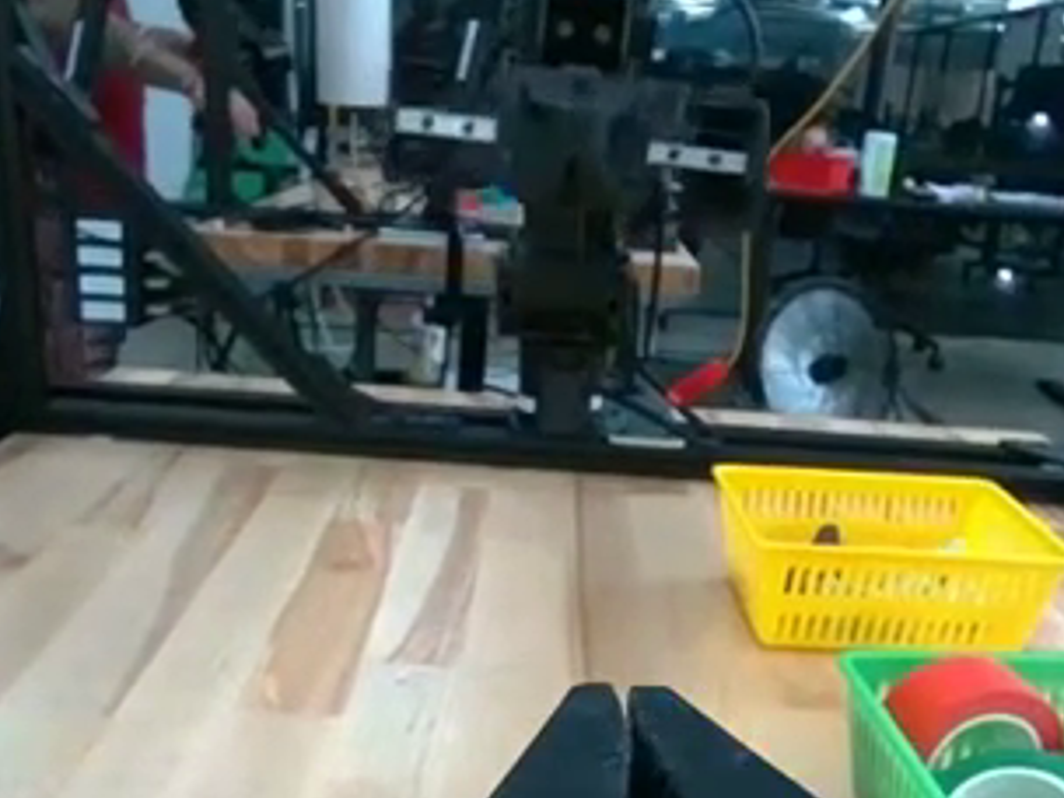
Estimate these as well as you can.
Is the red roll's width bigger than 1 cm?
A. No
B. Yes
B
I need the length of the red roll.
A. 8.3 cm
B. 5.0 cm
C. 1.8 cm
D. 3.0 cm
B
